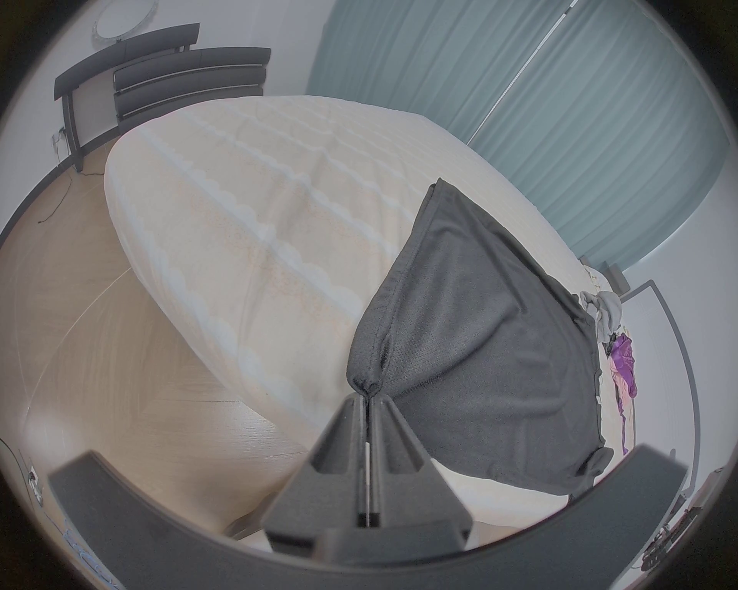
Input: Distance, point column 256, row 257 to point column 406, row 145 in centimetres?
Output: 45.8 cm.
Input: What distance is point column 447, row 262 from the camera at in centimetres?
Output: 20.6 cm.
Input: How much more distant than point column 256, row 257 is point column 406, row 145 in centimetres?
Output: 26.7 cm.
